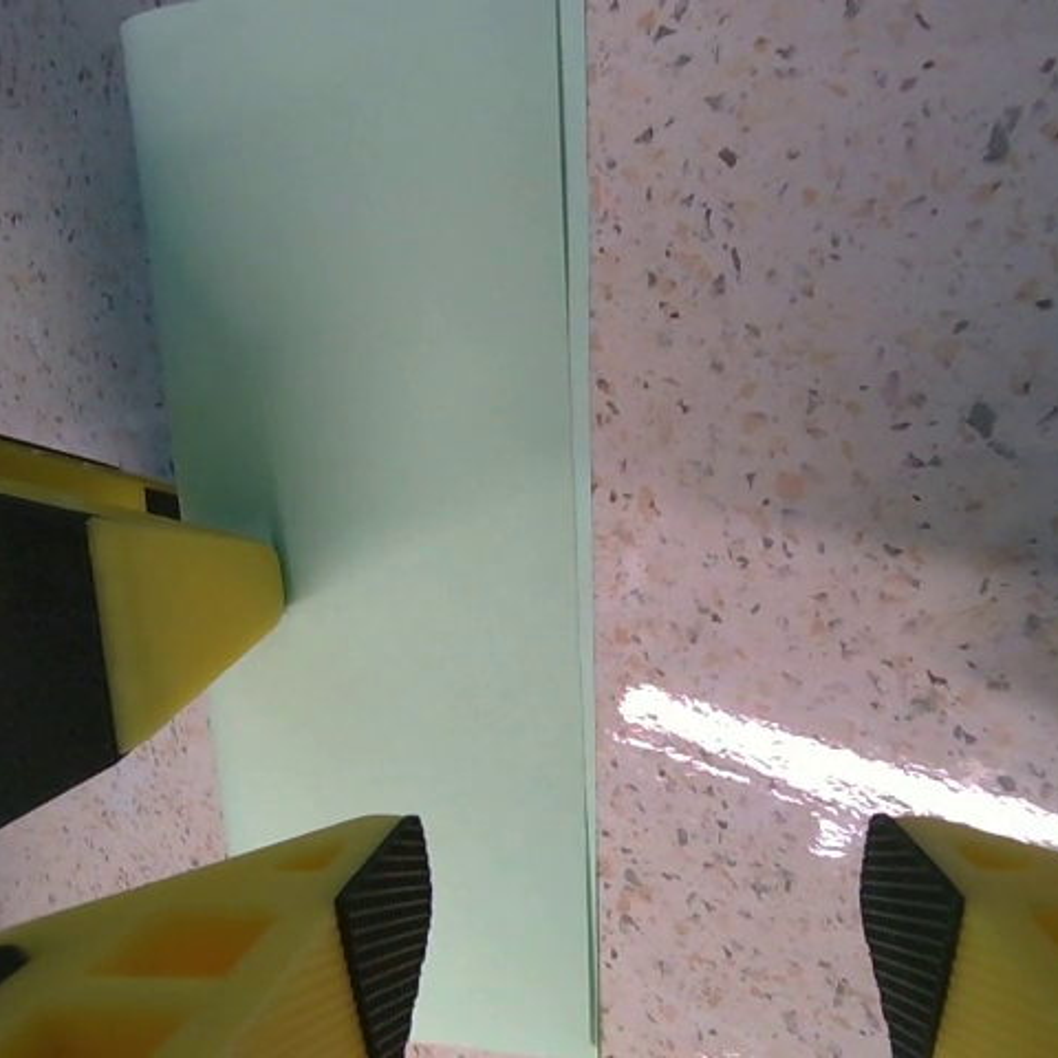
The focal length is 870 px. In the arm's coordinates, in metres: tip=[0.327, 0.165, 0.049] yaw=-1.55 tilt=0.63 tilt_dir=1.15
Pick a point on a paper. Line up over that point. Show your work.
Paper: pixel (391, 488)
Going straight down, the gripper lands at: (802, 721)
Gap right in the picture ≈ -0.086 m
Gap up in the picture ≈ 0.030 m
Picture right, in the arm's axes = (cos(yaw), sin(yaw)) = (cos(-1.55), sin(-1.55)) = (0.021, -1.000)
Picture up, in the arm's axes = (-sin(yaw), cos(yaw)) = (1.000, 0.021)
Move = gap right * picture right + gap up * picture up = -0.086 * (0.021, -1.000) + 0.030 * (1.000, 0.021) = (0.028, 0.087) m
Target = tip + move = (0.327, 0.165) + (0.028, 0.087) = (0.355, 0.252) m
Distance to move = sqrt(0.028^2 + 0.087^2) = 0.091 m
Already lined up (within 0.02 m)? 0.091 >= 0.02, so no
